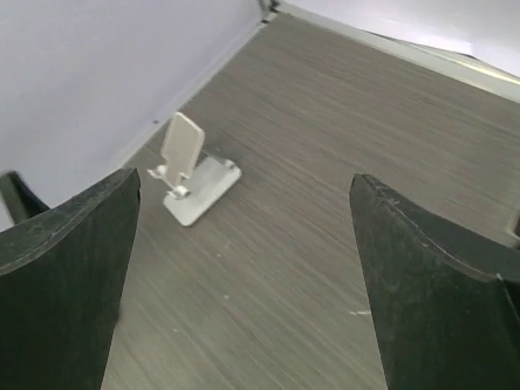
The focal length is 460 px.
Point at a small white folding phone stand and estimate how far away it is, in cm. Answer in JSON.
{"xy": [183, 172], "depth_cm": 58.4}
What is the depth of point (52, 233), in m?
0.090
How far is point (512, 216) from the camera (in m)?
0.495
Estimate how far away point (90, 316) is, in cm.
10.5
